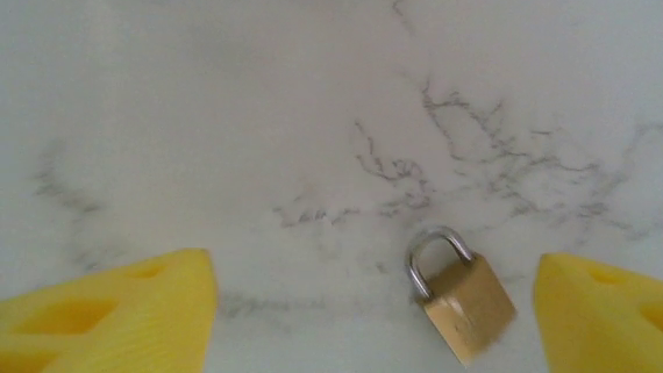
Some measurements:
the brass padlock max extent: 0.040m
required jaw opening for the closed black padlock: Not in view
